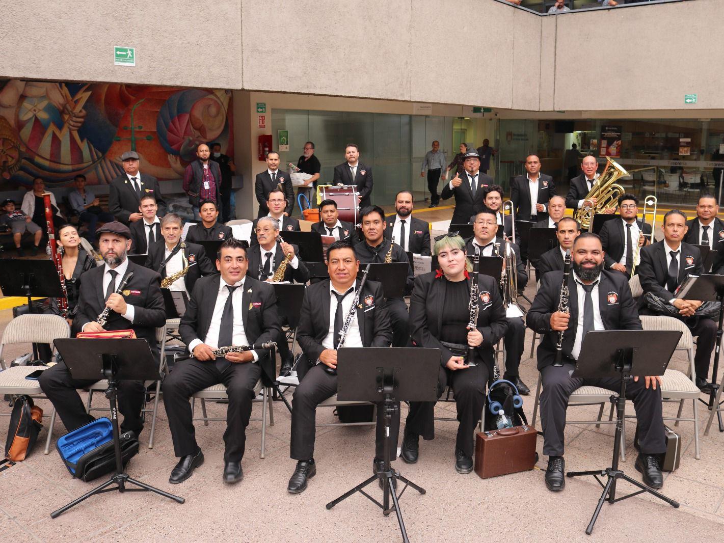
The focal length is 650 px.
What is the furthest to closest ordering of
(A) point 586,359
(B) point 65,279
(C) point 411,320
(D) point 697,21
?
(D) point 697,21, (B) point 65,279, (C) point 411,320, (A) point 586,359

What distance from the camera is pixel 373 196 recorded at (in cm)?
1742

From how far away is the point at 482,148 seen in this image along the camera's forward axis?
17.5m

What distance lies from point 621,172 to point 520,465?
17.6ft

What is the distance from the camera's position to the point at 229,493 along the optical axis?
4.38m

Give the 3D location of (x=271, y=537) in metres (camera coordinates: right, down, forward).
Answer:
(-0.54, 1.59, 3.88)

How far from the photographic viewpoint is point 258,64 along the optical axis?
940cm

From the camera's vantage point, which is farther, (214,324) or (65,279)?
(65,279)

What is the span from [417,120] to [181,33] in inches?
410

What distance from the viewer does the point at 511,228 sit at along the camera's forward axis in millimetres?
8602

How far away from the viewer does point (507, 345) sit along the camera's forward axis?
226 inches

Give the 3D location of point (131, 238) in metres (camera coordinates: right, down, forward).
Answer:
(-2.01, -0.29, 5.67)

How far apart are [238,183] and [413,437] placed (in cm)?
1044

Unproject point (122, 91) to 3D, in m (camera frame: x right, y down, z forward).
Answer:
(-4.67, -3.52, 12.69)

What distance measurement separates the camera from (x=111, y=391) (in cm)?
421

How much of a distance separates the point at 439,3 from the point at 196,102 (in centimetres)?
543

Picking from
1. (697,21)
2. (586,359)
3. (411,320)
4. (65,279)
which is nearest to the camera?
(586,359)

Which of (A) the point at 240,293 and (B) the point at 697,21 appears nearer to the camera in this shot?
(A) the point at 240,293

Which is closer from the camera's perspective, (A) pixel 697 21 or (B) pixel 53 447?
(B) pixel 53 447

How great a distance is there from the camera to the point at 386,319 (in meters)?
4.90

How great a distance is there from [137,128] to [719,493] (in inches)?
474

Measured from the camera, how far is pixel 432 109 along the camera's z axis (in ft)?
59.0

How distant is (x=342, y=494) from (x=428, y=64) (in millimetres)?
9489
